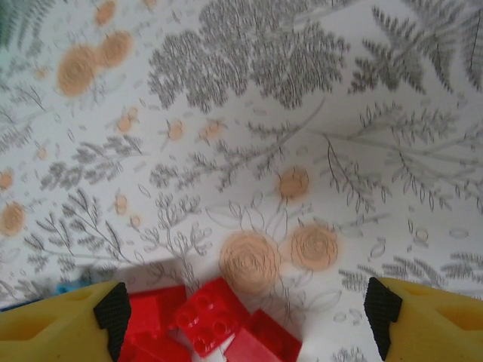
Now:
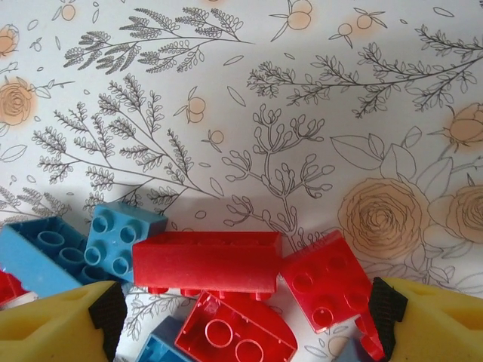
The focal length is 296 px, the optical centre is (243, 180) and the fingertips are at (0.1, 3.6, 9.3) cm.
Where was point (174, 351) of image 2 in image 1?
out of view
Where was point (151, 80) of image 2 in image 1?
[93, 189]
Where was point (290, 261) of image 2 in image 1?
[181, 305]
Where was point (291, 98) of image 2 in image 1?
[177, 186]
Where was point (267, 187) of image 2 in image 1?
[171, 252]
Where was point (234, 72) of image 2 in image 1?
[141, 174]
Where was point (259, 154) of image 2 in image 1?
[163, 228]
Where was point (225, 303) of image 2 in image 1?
[134, 342]
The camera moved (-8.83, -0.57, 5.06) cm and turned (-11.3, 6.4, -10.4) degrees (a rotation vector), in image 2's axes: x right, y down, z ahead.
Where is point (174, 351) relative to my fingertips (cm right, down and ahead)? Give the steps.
Match in image 1: out of view, so can't triangulate
Estimated depth ≈ 13.3 cm
Right of the camera = (x − centre x) × depth ÷ focal length = (174 − 243) × 13.3 ÷ 296 = -3.1 cm
Down from the camera = (y − centre y) × depth ÷ focal length = (351 − 180) × 13.3 ÷ 296 = 7.7 cm
From the fingertips = (right, down, depth) − fingertips = (-3.1, 7.7, 13.3) − (0.1, 3.6, 9.3) = (-3.2, 4.1, 4.0) cm
Between the fingers? no
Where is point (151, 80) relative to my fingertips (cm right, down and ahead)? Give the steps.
Match in image 1: (93, 189)
Lens distortion: small
Without the rotation = (93, 189) rotated by (11.3, -6.4, 10.4) degrees = (51, 96)
Disparity in x = 51 − 151 = -100 px
Pixels from centre = 51 − 243 = -192 px
Depth = (focal length × move right − pixels from centre × move ahead) ÷ disparity = (296 × (-8.83) − (-192) × 5.06) ÷ (-100) = (-2613.68 − (-971.52)) ÷ (-100) = -1642.16 ÷ (-100) = 16.4 cm
Right of the camera = (x − centre x) × depth ÷ focal length = (151 − 243) × 16.4 ÷ 296 = -5.1 cm
Down from the camera = (y − centre y) × depth ÷ focal length = (80 − 180) × 16.4 ÷ 296 = -5.5 cm
From the fingertips = (right, down, depth) − fingertips = (-5.1, -5.5, 16.4) − (0.1, 3.6, 9.3) = (-5.2, -9.1, 7.1) cm
Between the fingers? no
